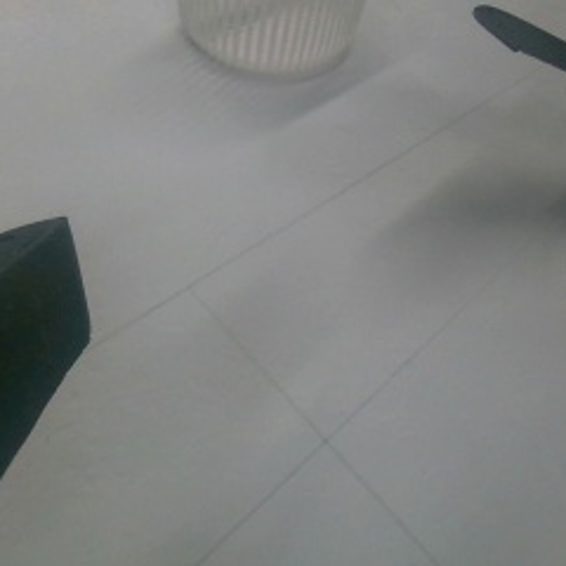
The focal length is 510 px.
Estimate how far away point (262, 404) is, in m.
0.215
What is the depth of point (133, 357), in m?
0.214
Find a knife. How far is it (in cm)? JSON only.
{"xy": [562, 53], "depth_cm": 25.5}
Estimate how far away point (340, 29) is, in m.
0.324
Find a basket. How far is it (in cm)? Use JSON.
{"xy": [272, 27], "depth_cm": 29.6}
